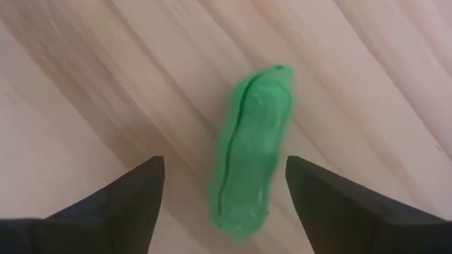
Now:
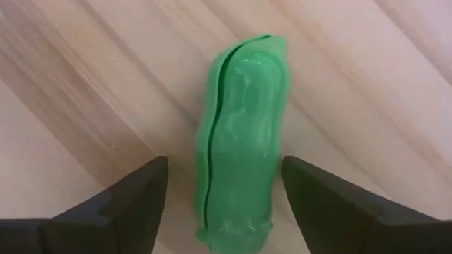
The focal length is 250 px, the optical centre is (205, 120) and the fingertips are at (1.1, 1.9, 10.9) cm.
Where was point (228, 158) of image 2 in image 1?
[240, 160]
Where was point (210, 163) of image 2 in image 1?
[226, 164]
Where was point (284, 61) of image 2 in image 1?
[291, 88]
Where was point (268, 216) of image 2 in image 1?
[266, 205]
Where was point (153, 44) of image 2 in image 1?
[181, 61]
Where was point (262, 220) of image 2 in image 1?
[262, 209]
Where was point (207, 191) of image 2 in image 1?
[222, 185]
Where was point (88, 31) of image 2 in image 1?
[128, 47]
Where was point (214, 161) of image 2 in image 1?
[230, 164]
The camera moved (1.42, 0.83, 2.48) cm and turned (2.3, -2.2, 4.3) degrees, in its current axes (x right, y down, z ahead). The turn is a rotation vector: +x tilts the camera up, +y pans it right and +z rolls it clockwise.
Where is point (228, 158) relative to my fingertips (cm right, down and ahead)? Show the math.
Same point in image 1: (240, 160)
Lens distortion: small
With the camera's turn undone = (240, 160) rotated by (-2.3, 2.2, -4.3) degrees = (253, 168)
Disparity in x = 253 - 228 = 25 px
Pixels from centre = 253 - 205 = 48 px
Depth = (focal length * move right - pixels from centre * move ahead) / disparity = (250 * 1.42 - 48 * 2.48) / 25 = (355 - 119.04) / 25 = 235.96 / 25 = 9.4 cm
Right of the camera = (x - centre x) * depth / focal length = (228 - 205) * 9.4 / 250 = 0.9 cm
Down from the camera = (y - centre y) * depth / focal length = (158 - 120) * 9.4 / 250 = 1.4 cm
From the fingertips = (right, down, depth) - fingertips = (0.9, 1.4, 9.4) - (1.1, 1.9, 10.9) = (-0.2, -0.5, -1.5) cm
If I closed now, would that point be between the fingertips? yes
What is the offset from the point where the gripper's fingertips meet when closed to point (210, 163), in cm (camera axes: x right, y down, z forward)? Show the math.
Same point in image 1: (226, 164)
Lens distortion: small
With the camera's turn undone = (226, 164) rotated by (-2.3, 2.2, -4.3) degrees = (240, 173)
Disparity in x = 240 - 210 = 30 px
Pixels from centre = 240 - 205 = 35 px
Depth = (focal length * move right - pixels from centre * move ahead) / disparity = (250 * 1.42 - 35 * 2.48) / 30 = (355 - 86.8) / 30 = 268.2 / 30 = 8.9 cm
Right of the camera = (x - centre x) * depth / focal length = (210 - 205) * 8.9 / 250 = 0.2 cm
Down from the camera = (y - centre y) * depth / focal length = (163 - 120) * 8.9 / 250 = 1.5 cm
From the fingertips = (right, down, depth) - fingertips = (0.2, 1.5, 8.9) - (1.1, 1.9, 10.9) = (-0.9, -0.4, -2.0) cm
If I closed now, would that point be between the fingertips? yes
